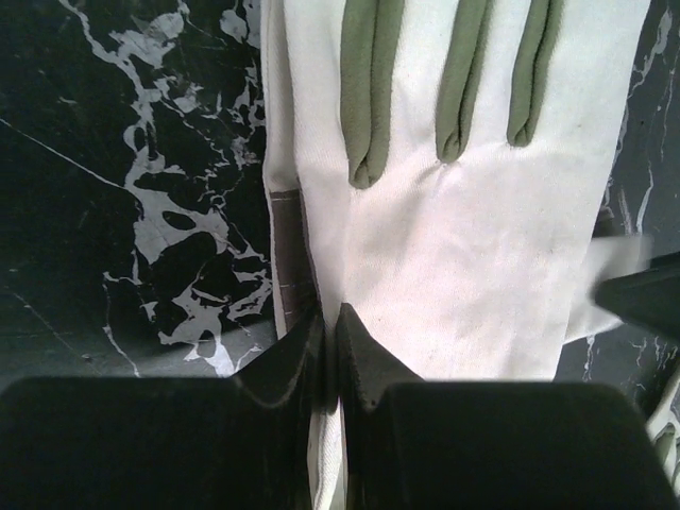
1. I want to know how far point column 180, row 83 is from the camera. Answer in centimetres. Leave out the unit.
11.7
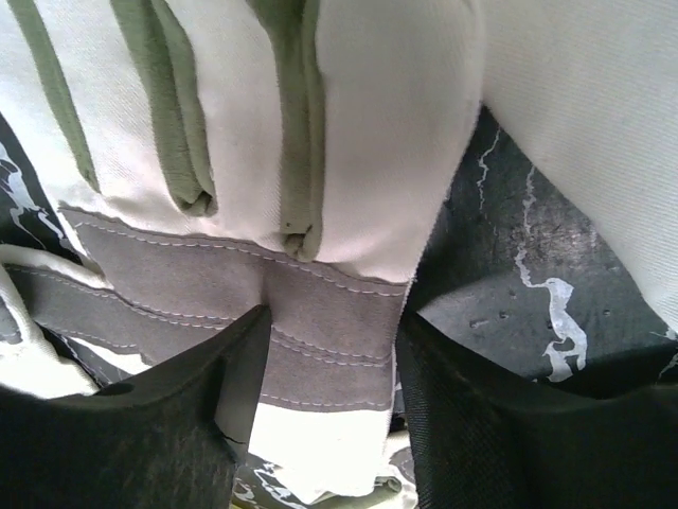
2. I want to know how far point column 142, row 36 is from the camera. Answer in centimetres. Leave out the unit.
9.3
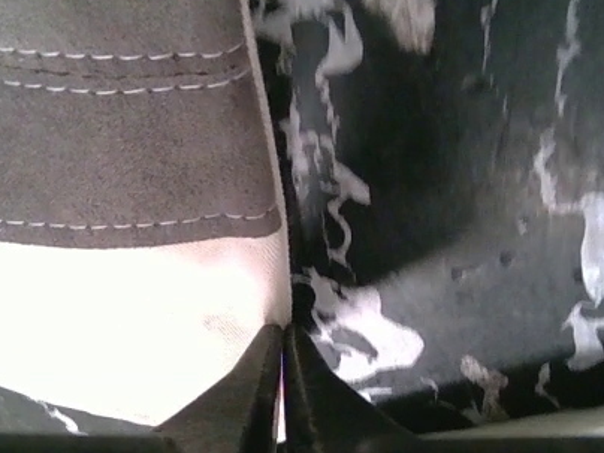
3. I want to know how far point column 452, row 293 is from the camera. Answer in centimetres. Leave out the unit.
13.0
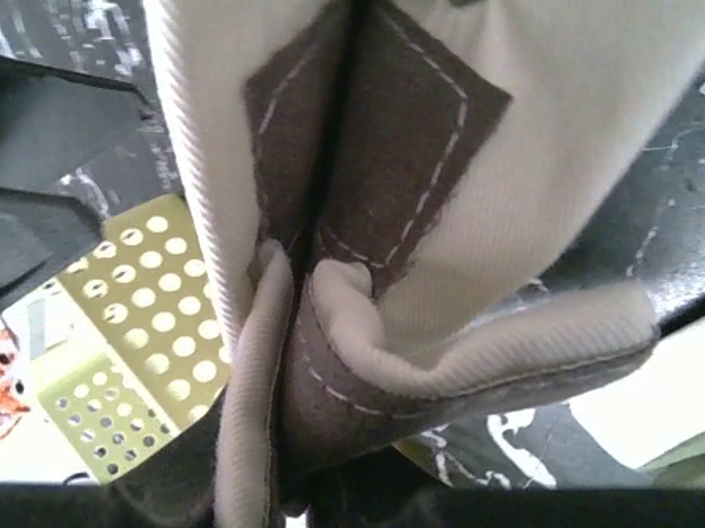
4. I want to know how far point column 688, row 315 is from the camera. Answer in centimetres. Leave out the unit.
17.8
